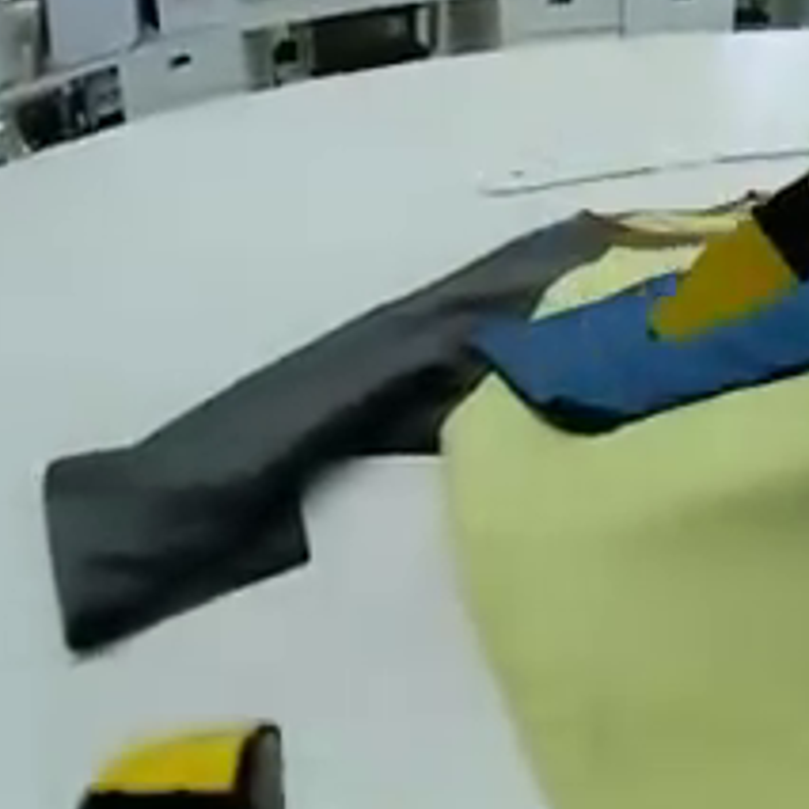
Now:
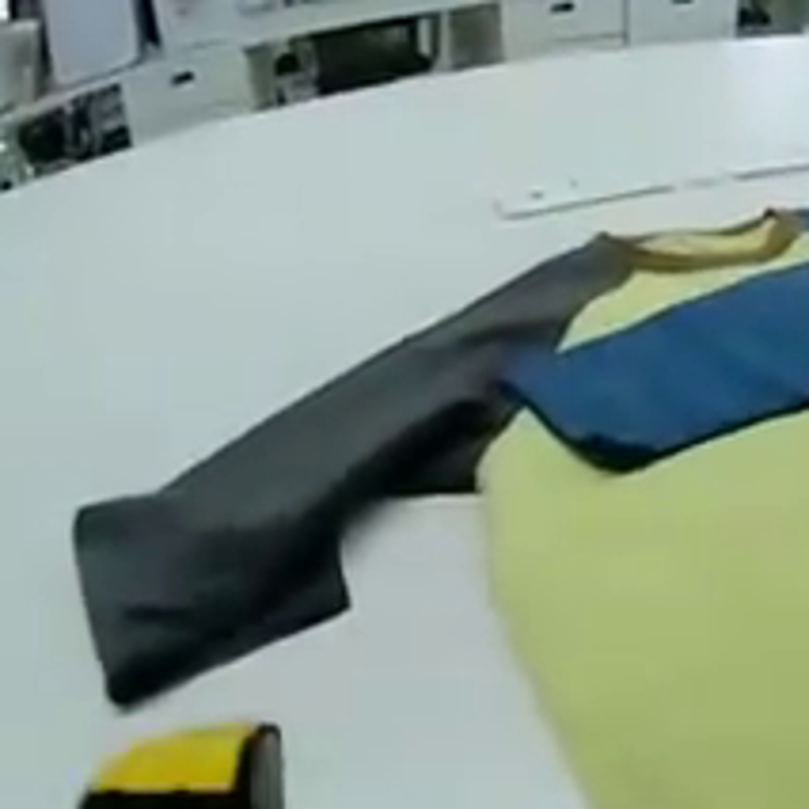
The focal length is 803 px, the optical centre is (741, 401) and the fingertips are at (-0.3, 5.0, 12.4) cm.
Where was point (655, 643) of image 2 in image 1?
[610, 603]
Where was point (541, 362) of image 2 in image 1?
[512, 330]
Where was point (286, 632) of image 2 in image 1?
[245, 582]
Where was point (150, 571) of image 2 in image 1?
[118, 522]
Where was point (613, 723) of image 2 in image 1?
[565, 686]
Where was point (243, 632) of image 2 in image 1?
[203, 581]
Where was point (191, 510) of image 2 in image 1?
[163, 465]
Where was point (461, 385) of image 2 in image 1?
[432, 349]
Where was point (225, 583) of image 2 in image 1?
[192, 534]
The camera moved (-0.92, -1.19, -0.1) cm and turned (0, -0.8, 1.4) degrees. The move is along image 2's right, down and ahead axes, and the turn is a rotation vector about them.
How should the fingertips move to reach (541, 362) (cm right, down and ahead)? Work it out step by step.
Match in image 1: (512, 330)
Lens distortion: small
Corrected for the turn = (512, 330) rotated by (0, 0.8, -1.4) degrees = (522, 336)
Shift in y = 336 − 362 = -26 px
Pixels from centre = 336 − 401 = -65 px
Depth = (focal length × move down − pixels from centre × move ahead) / shift = (803 × (-1.19) − (-65) × (-0.1)) / (-26) = (-955.57 − 6.5) / (-26) = -962.07 / (-26) = 37.0 cm
Right of the camera ≈ -9.4 cm
Down from the camera ≈ -1.8 cm
Offset = (right, down, depth) − fingertips = (-9.4, -1.8, 37.0) − (-0.3, 5.0, 12.4) = (-9.1, -6.8, 24.6) cm
Would closing now pinch that exact spot? no
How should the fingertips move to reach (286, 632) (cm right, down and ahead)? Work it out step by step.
Match in image 1: (245, 582)
Lens distortion: too large to triangulate
Estimated depth ≈ 23.2 cm
Right of the camera ≈ -15.4 cm
Down from the camera ≈ 7.8 cm
Offset = (right, down, depth) − fingertips = (-15.4, 7.8, 23.2) − (-0.3, 5.0, 12.4) = (-15.1, 2.8, 10.8) cm
Would closing now pinch that exact spot? no
